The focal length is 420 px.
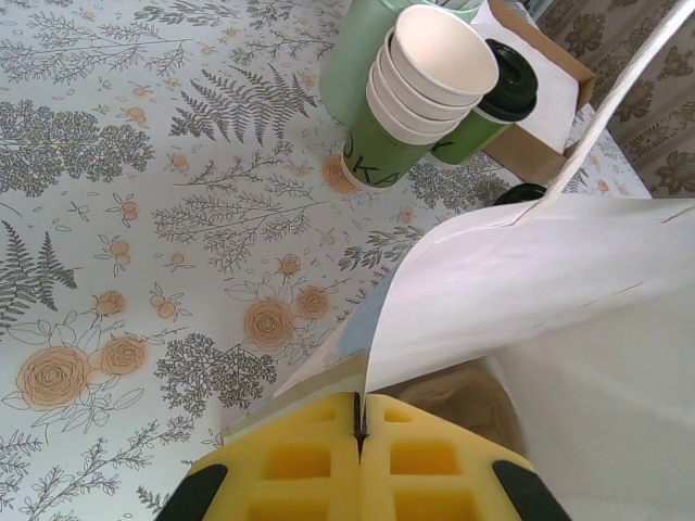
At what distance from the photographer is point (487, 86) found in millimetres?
313

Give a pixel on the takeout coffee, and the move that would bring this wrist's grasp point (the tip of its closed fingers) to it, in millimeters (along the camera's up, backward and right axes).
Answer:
(502, 100), offset (181, -289, 135)

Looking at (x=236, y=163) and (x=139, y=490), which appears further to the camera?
(x=236, y=163)

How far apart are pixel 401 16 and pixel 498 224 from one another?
0.247m

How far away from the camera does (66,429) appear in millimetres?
268

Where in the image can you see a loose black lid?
(521,194)

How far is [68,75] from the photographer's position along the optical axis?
1.203ft

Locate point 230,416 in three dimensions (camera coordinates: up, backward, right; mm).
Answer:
(-112, -305, -87)

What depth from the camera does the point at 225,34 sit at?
1.478 ft

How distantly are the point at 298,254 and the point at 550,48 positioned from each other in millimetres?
489

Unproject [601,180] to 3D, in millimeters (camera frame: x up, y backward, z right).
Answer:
(114, -593, 353)

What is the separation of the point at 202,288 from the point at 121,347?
2.80 inches

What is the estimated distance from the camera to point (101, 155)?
348mm

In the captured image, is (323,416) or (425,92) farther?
(425,92)

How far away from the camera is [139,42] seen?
407 millimetres

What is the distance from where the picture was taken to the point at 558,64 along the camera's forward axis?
0.598 m

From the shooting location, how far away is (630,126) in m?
0.690

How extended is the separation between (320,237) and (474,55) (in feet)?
0.647

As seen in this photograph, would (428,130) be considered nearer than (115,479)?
No
